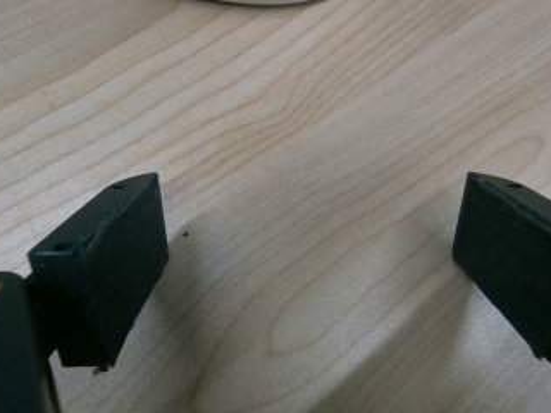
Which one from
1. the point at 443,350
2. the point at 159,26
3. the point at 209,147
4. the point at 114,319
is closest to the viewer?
the point at 114,319

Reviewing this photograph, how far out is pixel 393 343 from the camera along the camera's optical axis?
9.0 cm

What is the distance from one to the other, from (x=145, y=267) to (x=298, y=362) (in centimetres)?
4.2

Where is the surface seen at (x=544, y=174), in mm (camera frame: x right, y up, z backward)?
(81, 10, -109)

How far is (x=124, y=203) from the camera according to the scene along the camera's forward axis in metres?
0.08

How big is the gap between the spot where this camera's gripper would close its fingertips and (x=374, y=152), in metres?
0.03

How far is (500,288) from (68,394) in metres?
0.10

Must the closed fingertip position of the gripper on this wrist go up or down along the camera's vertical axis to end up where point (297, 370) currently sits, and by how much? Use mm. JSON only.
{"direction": "down", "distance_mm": 33}

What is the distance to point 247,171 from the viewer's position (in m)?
0.11

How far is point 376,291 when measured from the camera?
3.77 inches

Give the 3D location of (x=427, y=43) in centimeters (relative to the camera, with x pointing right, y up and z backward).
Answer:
(5.5, 5.8, -13.1)

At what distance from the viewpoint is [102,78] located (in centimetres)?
12.7

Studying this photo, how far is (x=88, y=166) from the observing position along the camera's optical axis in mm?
113

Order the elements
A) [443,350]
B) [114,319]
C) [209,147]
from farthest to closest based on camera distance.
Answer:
[209,147]
[443,350]
[114,319]

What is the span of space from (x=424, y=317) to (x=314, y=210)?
0.04 metres

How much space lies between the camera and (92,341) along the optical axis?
6.4cm

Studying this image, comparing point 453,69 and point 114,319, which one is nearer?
point 114,319

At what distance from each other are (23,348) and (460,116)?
12.5cm

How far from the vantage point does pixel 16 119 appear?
0.394 ft

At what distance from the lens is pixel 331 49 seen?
0.429 ft

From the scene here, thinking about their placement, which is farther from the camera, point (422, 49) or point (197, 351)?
point (422, 49)

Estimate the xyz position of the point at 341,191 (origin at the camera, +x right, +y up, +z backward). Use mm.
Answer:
(19, 4, -108)

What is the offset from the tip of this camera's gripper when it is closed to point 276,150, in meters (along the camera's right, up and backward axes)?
(-0.013, 0.023, -0.001)

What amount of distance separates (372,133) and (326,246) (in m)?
0.04

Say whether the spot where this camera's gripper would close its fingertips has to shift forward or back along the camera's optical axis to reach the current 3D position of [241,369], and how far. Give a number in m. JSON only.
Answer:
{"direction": "back", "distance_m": 0.023}

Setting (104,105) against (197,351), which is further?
(104,105)

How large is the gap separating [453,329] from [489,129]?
0.07m
